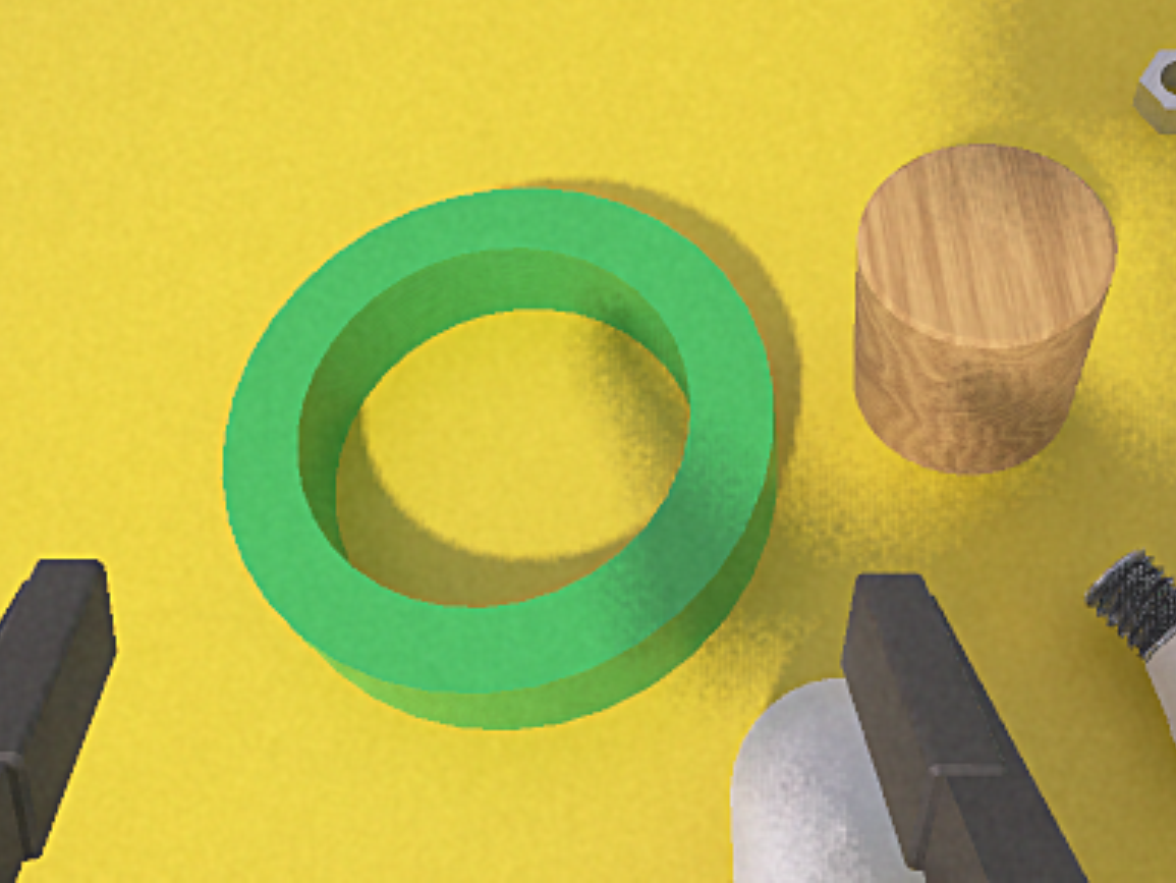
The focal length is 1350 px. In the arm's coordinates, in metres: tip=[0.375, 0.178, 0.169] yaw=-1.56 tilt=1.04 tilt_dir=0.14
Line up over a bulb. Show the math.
Bulb: pixel (810, 795)
Where the gripper would land, going straight down: (642, 859)
Error right in the picture: about 0.029 m
Error up in the picture: about 0.002 m
Picture right, in the arm's axes = (cos(yaw), sin(yaw)) = (cos(-1.56), sin(-1.56)) = (0.011, -1.000)
Picture up, in the arm's axes = (-sin(yaw), cos(yaw)) = (1.000, 0.011)
Move = error right * picture right + error up * picture up = 0.029 * (0.011, -1.000) + 0.002 * (1.000, 0.011) = (0.002, -0.029) m
Target = tip + move = (0.375, 0.178) + (0.002, -0.029) = (0.377, 0.149) m
Distance to move = sqrt(0.002^2 + (-0.029)^2) = 0.029 m
Lined up to begin with (within 0.02 m)? 0.029 >= 0.02, so no
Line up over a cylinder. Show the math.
Cylinder: pixel (975, 304)
Where the gripper would land, going straight down: (642, 859)
Error right in the picture: about 0.063 m
Error up in the picture: about 0.074 m
Picture right, in the arm's axes = (cos(yaw), sin(yaw)) = (cos(-1.56), sin(-1.56)) = (0.011, -1.000)
Picture up, in the arm's axes = (-sin(yaw), cos(yaw)) = (1.000, 0.011)
Move = error right * picture right + error up * picture up = 0.063 * (0.011, -1.000) + 0.074 * (1.000, 0.011) = (0.075, -0.062) m
Target = tip + move = (0.375, 0.178) + (0.075, -0.062) = (0.450, 0.116) m
Distance to move = sqrt(0.075^2 + (-0.062)^2) = 0.097 m
Lined up to begin with (within 0.02 m)? 0.097 >= 0.02, so no
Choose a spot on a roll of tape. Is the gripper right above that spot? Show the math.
Roll of tape: pixel (435, 294)
Where the gripper would land, going straight down: (642, 859)
Error right in the picture: about -0.038 m
Error up in the picture: about 0.111 m
Picture right, in the arm's axes = (cos(yaw), sin(yaw)) = (cos(-1.56), sin(-1.56)) = (0.011, -1.000)
Picture up, in the arm's axes = (-sin(yaw), cos(yaw)) = (1.000, 0.011)
Move = error right * picture right + error up * picture up = -0.038 * (0.011, -1.000) + 0.111 * (1.000, 0.011) = (0.111, 0.039) m
Target = tip + move = (0.375, 0.178) + (0.111, 0.039) = (0.486, 0.217) m
Distance to move = sqrt(0.111^2 + 0.039^2) = 0.118 m
Lined up (within 0.02 m)? 0.118 >= 0.02, so no
